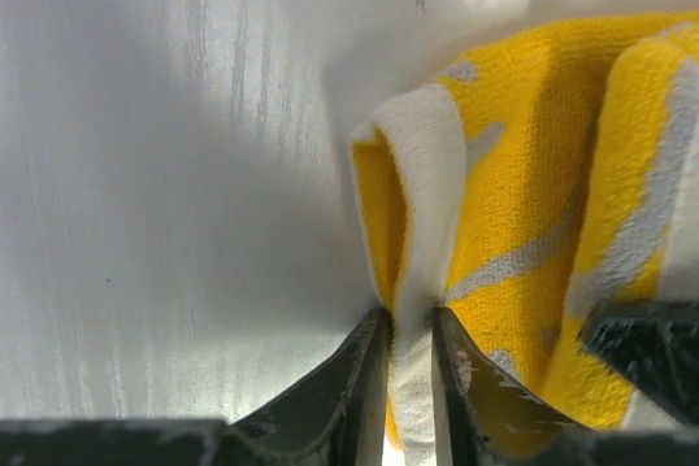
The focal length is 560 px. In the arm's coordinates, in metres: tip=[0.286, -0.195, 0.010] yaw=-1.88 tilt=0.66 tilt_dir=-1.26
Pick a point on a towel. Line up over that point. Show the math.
Towel: at (629, 149)
Spot straight below the gripper: (396, 308)
Offset right in the image ≈ 0.035 m
Offset up in the image ≈ 0.050 m
Image right, in the arm's axes = (cos(yaw), sin(yaw)) = (cos(-1.88), sin(-1.88)) = (-0.304, -0.953)
Image up, in the arm's axes = (-sin(yaw), cos(yaw)) = (0.953, -0.304)
Move = offset right × image right + offset up × image up = 0.035 × (-0.304, -0.953) + 0.050 × (0.953, -0.304) = (0.037, -0.049) m
New position = tip + move = (0.286, -0.195) + (0.037, -0.049) = (0.323, -0.244) m
Distance to move = √(0.037² + (-0.049)²) = 0.061 m
Lined up already (within 0.02 m)? 0.061 ≥ 0.02, so no
